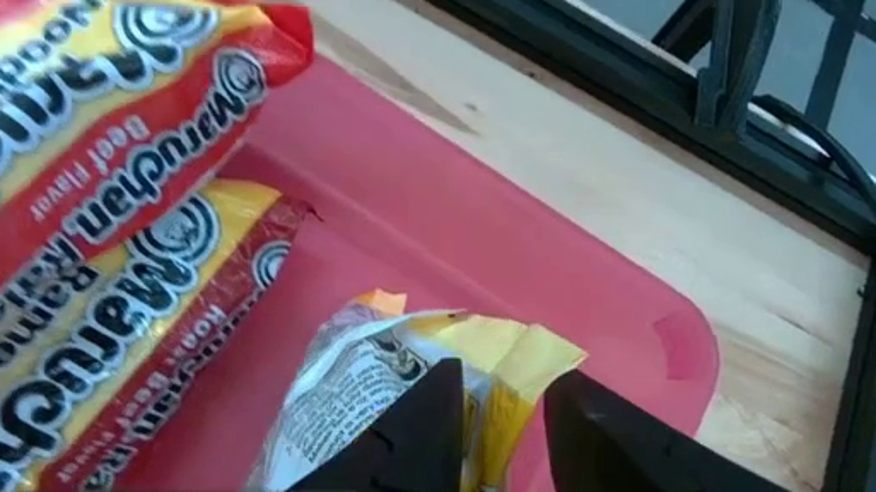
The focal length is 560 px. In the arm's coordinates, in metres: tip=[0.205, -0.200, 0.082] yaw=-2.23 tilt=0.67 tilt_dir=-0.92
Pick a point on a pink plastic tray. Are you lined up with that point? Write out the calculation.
Pink plastic tray: pixel (432, 233)
Spot straight below the gripper: (508, 383)
Offset right in the image ≈ -0.001 m
Offset up in the image ≈ 0.068 m
Image right, in the arm's axes = (cos(yaw), sin(yaw)) = (cos(-2.23), sin(-2.23)) = (-0.612, -0.790)
Image up, in the arm's axes = (-sin(yaw), cos(yaw)) = (0.790, -0.612)
Move = offset right × image right + offset up × image up = -0.001 × (-0.612, -0.790) + 0.068 × (0.790, -0.612) = (0.054, -0.041) m
Goal = tip + move = (0.205, -0.200) + (0.054, -0.041) = (0.259, -0.241) m
Distance to move = √(0.054² + (-0.041)²) = 0.068 m
Lined up (within 0.02 m)? 0.068 ≥ 0.02, so no
